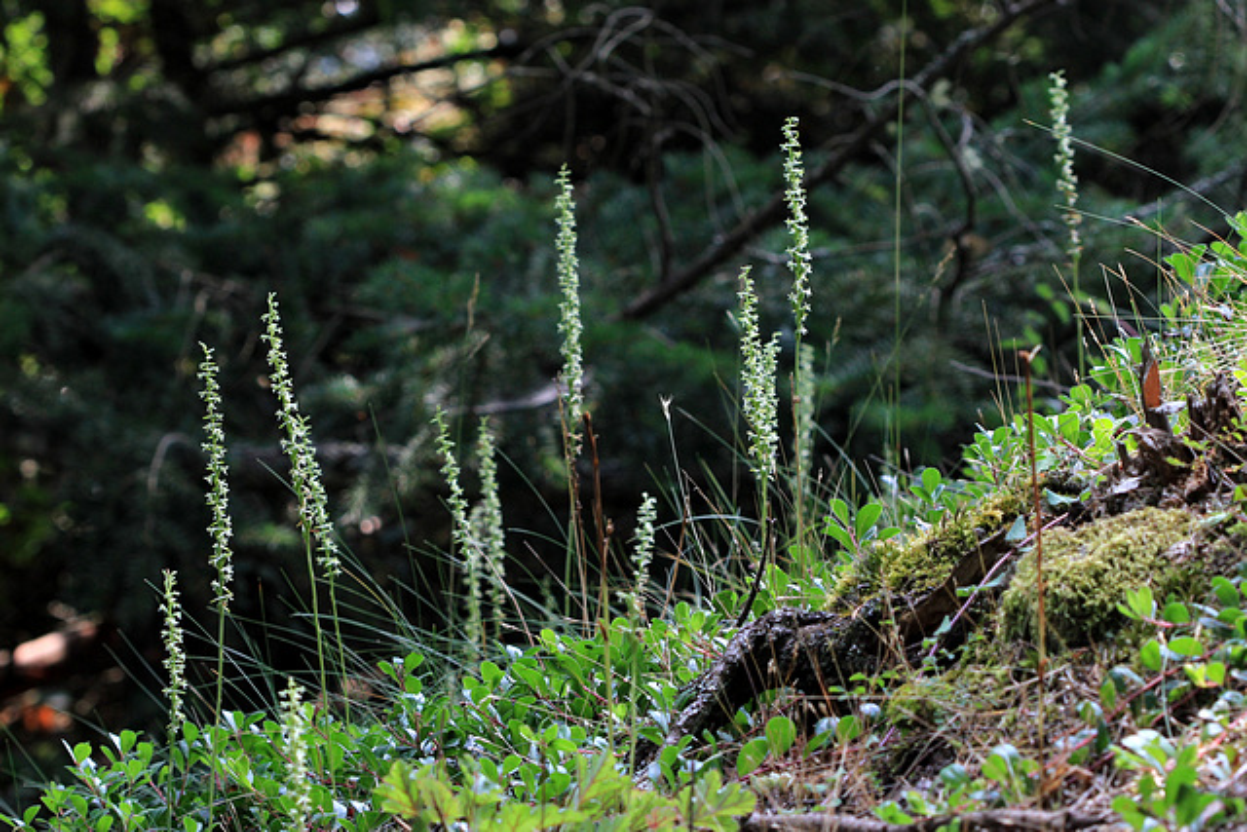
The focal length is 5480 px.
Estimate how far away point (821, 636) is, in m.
3.542
